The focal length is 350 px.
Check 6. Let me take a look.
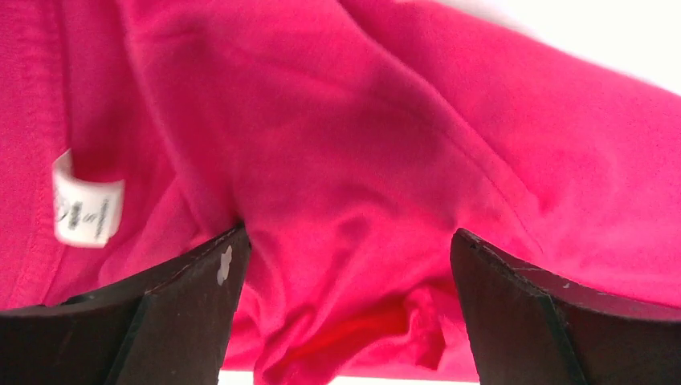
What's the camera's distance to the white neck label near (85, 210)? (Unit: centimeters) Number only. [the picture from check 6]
11.3
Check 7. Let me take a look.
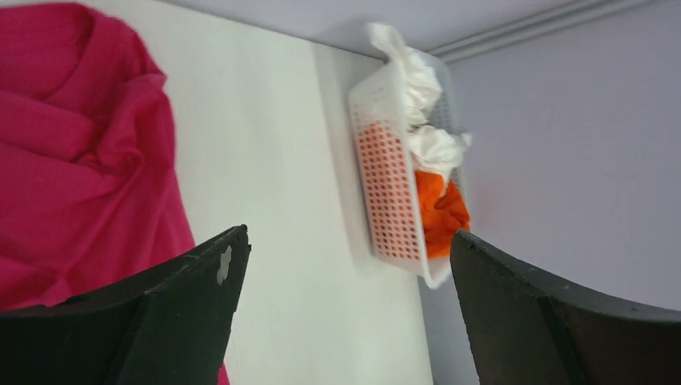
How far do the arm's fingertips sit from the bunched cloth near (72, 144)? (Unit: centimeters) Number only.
23.0
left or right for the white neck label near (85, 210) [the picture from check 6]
left
